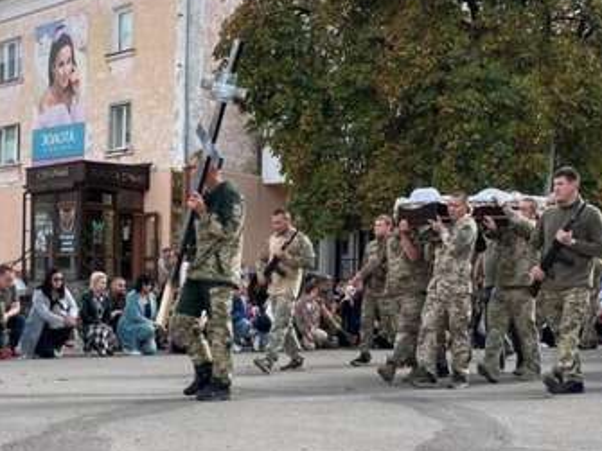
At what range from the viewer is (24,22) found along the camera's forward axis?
37732 mm

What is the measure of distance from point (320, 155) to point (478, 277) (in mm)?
10819

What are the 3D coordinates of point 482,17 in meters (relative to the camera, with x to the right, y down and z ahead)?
(3.66, -4.20, 22.69)

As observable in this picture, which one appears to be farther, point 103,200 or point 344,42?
point 103,200

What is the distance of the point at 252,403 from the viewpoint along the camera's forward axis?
373 inches

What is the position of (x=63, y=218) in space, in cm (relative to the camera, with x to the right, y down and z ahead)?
(-670, -20, 3224)

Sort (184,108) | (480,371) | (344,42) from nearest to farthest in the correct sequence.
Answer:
(480,371), (344,42), (184,108)

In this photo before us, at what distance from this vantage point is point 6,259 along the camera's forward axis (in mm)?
37403

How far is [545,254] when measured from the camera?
10810 mm

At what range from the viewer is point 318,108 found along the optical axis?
965 inches

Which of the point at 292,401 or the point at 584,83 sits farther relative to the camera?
the point at 584,83

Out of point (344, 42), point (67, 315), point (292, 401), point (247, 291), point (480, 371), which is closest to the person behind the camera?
point (292, 401)

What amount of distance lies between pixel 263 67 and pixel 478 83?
5496mm

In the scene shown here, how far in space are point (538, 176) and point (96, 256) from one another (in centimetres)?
1447

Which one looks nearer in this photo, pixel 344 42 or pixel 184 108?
pixel 344 42

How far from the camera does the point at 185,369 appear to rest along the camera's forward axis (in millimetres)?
13631

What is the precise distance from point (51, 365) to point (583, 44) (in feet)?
44.3

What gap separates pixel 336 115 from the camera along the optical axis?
79.9 ft

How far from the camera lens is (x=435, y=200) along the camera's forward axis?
40.3ft

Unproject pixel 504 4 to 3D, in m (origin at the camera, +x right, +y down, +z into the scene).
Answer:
(4.12, -4.48, 22.82)

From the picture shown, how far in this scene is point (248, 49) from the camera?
2545cm

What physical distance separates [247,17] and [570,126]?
7.93 metres

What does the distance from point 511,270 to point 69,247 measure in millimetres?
21921
